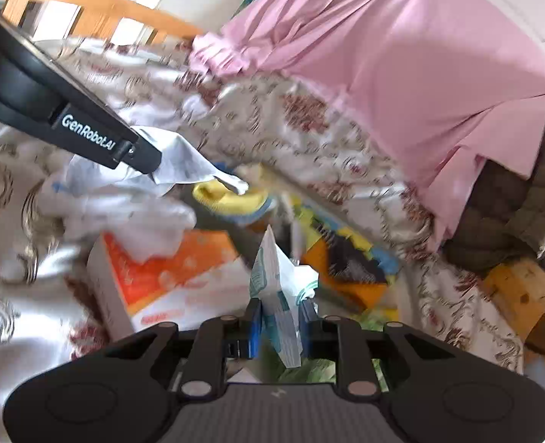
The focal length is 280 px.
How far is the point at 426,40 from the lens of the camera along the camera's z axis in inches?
32.75

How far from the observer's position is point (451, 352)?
63mm

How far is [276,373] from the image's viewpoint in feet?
0.696

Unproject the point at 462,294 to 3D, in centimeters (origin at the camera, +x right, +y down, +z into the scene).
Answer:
(39.7, 14.6, 47.9)

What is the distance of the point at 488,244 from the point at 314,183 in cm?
51.2

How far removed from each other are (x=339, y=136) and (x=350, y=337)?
2.220 feet

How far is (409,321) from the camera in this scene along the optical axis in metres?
0.355

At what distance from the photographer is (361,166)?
0.653m

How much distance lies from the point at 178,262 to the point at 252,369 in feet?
0.348

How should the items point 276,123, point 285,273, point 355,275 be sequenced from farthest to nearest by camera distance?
point 276,123 → point 355,275 → point 285,273

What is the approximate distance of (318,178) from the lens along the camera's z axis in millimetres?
582

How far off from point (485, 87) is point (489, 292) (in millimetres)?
818

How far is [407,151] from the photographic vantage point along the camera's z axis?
0.941m

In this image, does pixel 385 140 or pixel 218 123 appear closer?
pixel 218 123

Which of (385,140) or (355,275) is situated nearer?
(355,275)

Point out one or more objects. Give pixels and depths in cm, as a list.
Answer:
- orange box (170, 278): 18.3 cm

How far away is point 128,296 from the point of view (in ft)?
0.491

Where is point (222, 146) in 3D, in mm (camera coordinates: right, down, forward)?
(-95, -140, 513)
